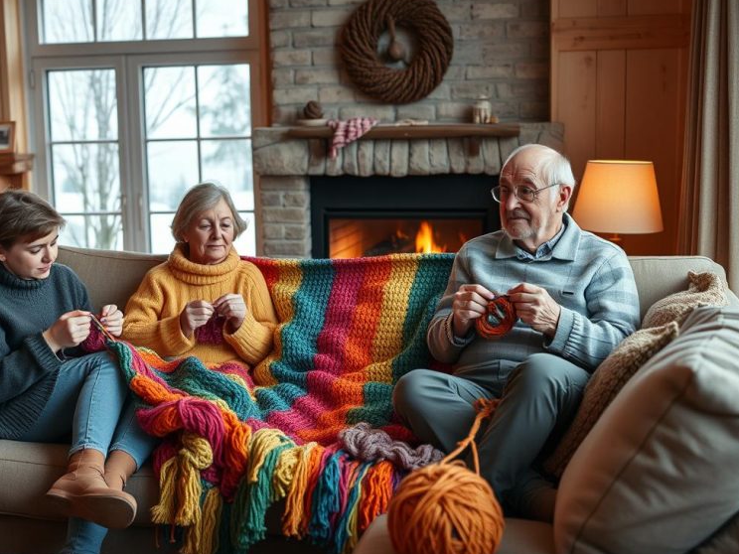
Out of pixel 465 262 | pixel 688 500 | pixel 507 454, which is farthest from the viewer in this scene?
pixel 465 262

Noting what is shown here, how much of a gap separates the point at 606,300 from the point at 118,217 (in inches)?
126

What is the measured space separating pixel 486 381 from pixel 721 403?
38.0 inches

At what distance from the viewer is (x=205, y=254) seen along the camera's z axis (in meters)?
2.60

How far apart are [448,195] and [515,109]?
0.46m

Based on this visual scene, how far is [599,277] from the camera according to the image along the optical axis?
2.29m

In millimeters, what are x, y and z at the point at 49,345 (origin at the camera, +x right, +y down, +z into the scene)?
(-750, 159, 2256)

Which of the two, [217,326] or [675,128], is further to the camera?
[675,128]

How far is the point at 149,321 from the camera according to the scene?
99.8 inches

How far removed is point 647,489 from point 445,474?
0.96ft

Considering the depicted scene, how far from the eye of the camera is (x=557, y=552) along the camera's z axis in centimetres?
146

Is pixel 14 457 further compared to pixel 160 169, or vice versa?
pixel 160 169

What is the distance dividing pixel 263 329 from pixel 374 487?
2.44ft

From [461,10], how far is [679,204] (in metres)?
1.26

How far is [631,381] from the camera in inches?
60.7

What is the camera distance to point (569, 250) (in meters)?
2.32

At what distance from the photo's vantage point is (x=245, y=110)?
4.68 metres

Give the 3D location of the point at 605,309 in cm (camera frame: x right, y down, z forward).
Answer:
(53, 7, 223)

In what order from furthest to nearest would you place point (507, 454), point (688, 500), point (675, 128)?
point (675, 128) > point (507, 454) > point (688, 500)

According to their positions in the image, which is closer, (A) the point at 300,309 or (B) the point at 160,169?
(A) the point at 300,309

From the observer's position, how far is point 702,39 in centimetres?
333

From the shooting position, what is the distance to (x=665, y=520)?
4.40 feet

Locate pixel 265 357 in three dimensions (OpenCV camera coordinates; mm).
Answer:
(-276, 216, 2594)
